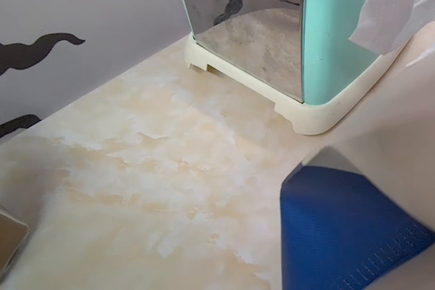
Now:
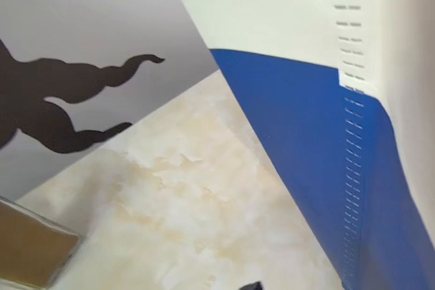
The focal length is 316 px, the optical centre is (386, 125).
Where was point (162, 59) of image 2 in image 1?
[81, 40]
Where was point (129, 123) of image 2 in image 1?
[35, 115]
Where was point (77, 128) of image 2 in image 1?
out of view
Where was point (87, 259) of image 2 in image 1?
[46, 248]
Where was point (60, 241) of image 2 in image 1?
[12, 231]
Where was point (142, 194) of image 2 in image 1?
[100, 175]
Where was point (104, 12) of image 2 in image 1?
out of view
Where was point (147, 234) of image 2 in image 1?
[121, 211]
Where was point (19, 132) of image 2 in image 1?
out of view
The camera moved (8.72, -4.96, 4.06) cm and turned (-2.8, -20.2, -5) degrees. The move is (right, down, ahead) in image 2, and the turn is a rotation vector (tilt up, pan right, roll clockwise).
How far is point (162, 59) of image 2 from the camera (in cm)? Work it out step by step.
Same point in image 1: (81, 40)
Lens distortion: small, but non-square pixels can throw off triangulation
Depth ≈ 37.0 cm
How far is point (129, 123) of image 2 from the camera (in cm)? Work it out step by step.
Same point in image 1: (35, 115)
Lens distortion: small
With the camera's turn undone = (35, 115) rotated by (2.8, 20.2, 5) degrees = (221, 85)
Parallax in x = 221 - 129 = 92 px
Pixels from centre = 221 - 386 = -165 px
Depth = (focal length * move right - pixels from centre * move ahead) / parallax = (316 * 8.72 - (-165) * 4.06) / 92 = (2755.52 - (-669.9)) / 92 = 3425.42 / 92 = 37.2 cm
